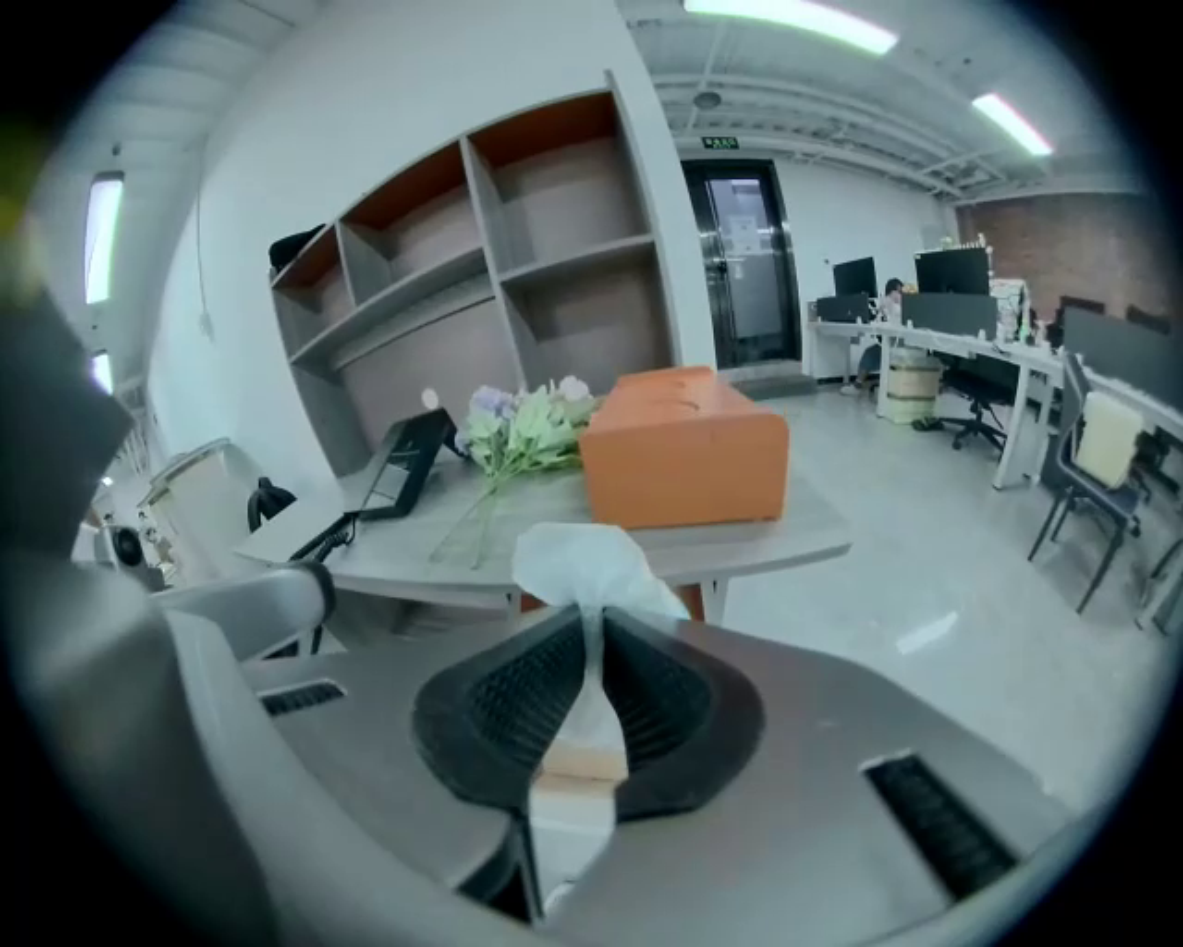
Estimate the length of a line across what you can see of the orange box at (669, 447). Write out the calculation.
Actual size ≈ 14.5 cm
Opposite edges: (581, 454), (788, 439)
Size in pixels = √((788 − 581)² + (454 − 439)²) = 208 px
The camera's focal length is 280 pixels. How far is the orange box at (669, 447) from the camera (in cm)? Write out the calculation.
Depth = focal length × actual size / size in pixels = 280 × 14.5 / 208 = 19.5 cm
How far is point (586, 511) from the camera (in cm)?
25.5
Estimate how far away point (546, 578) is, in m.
0.107
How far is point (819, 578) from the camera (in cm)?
79.3
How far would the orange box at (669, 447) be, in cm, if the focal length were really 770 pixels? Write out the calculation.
Depth = focal length × actual size / size in pixels = 770 × 14.5 / 208 = 53.7 cm
